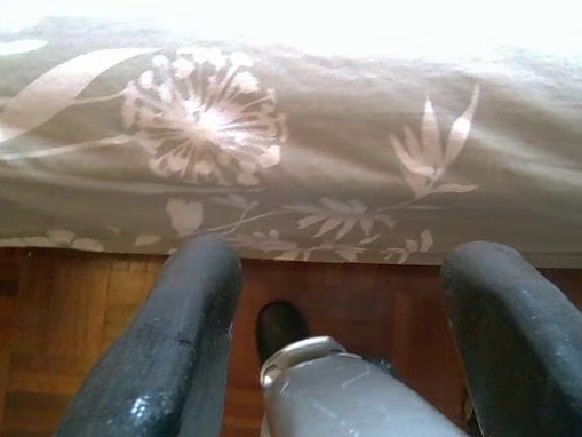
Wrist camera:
Q1. distance camera the floral sheet near column 286, row 158
(a) 48.4 cm (b) 27.0 cm
A1. b

Q2. Compute the norm of the vector from the floral sheet near column 286, row 158 to point column 333, row 292.
(a) 17.7 cm (b) 63.8 cm (c) 27.1 cm (d) 41.6 cm
A2. d

Q3. Tell me the distance from the camera to point column 581, row 152.
(a) 15.3 cm (b) 9.2 cm (c) 5.6 cm (d) 25.4 cm
A3. d

Q4. what is distance of point column 507, row 330 to the camera
(a) 7.2 cm (b) 10.7 cm
A4. a

